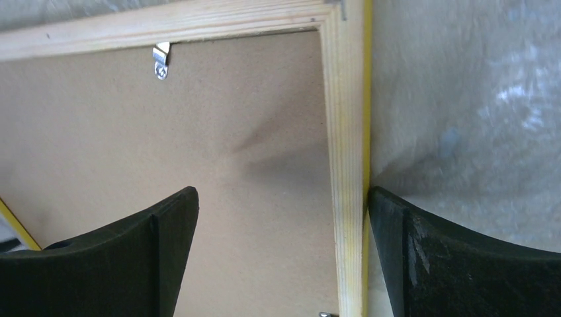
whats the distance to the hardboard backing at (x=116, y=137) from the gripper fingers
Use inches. Approx. 5.4 inches
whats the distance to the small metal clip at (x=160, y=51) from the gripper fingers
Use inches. Approx. 3.9 inches
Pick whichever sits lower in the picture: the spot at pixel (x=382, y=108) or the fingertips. The fingertips
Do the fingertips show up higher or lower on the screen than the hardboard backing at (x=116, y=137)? Lower
